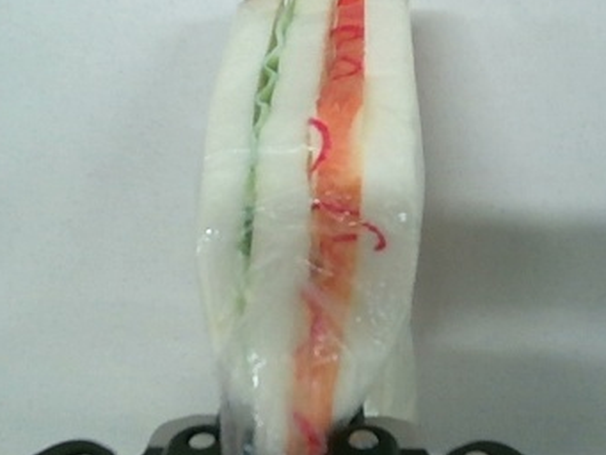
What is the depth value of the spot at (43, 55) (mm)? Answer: 243
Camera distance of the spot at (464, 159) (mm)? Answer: 229
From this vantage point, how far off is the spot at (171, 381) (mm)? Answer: 260
